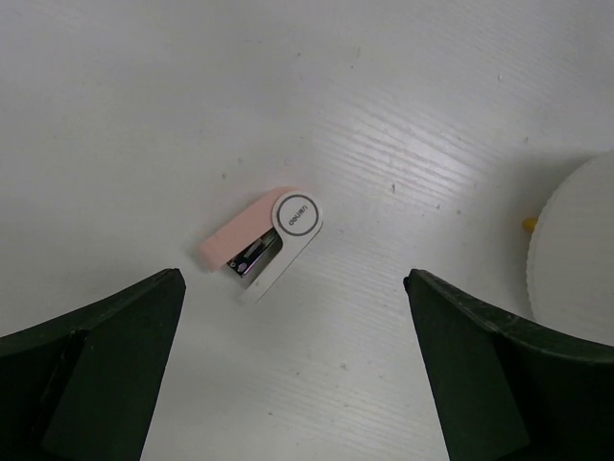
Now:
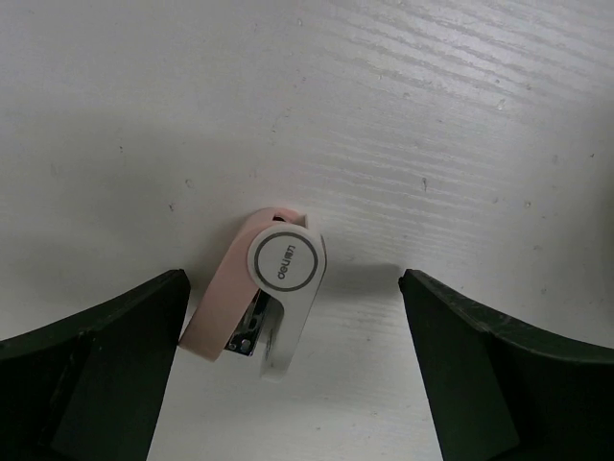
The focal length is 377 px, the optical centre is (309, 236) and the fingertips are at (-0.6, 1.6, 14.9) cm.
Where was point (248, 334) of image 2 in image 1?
[247, 260]
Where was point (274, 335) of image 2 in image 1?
[264, 267]
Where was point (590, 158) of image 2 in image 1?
[497, 188]
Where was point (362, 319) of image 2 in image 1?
[334, 269]
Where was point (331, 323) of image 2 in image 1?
[310, 267]
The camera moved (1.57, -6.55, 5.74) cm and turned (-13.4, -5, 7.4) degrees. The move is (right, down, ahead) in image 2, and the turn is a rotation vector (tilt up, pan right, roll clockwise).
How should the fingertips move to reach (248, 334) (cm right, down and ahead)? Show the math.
Match in image 1: (247, 260)
Lens distortion: small
With the camera's turn undone = (247, 260) rotated by (13.4, 5, -7.4) degrees = (278, 177)
Parallax in y = 177 - 334 = -157 px
Pixels from centre = 177 - 236 = -59 px
Depth = (focal length * move down - pixels from centre * move ahead) / parallax = (377 * (-6.55) - (-59) * 5.74) / (-157) = (-2469.35 - (-338.66)) / (-157) = -2130.69 / (-157) = 13.6 cm
Right of the camera = (x - centre x) * depth / focal length = (248 - 309) * 13.6 / 377 = -2.2 cm
Down from the camera = (y - centre y) * depth / focal length = (334 - 236) * 13.6 / 377 = 3.5 cm
Offset = (right, down, depth) - fingertips = (-2.2, 3.5, 13.6) - (-0.6, 1.6, 14.9) = (-1.6, 1.9, -1.3) cm
Would closing now pinch that exact spot? yes
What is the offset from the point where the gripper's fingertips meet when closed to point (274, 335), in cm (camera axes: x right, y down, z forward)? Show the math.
Match in image 1: (264, 267)
Lens distortion: small
With the camera's turn undone = (264, 267) rotated by (13.4, 5, -7.4) degrees = (296, 182)
Parallax in y = 182 - 335 = -153 px
Pixels from centre = 182 - 236 = -54 px
Depth = (focal length * move down - pixels from centre * move ahead) / parallax = (377 * (-6.55) - (-54) * 5.74) / (-153) = (-2469.35 - (-309.96)) / (-153) = -2159.39 / (-153) = 14.1 cm
Right of the camera = (x - centre x) * depth / focal length = (274 - 309) * 14.1 / 377 = -1.3 cm
Down from the camera = (y - centre y) * depth / focal length = (335 - 236) * 14.1 / 377 = 3.7 cm
Offset = (right, down, depth) - fingertips = (-1.3, 3.7, 14.1) - (-0.6, 1.6, 14.9) = (-0.7, 2.1, -0.8) cm
Would closing now pinch that exact spot? yes
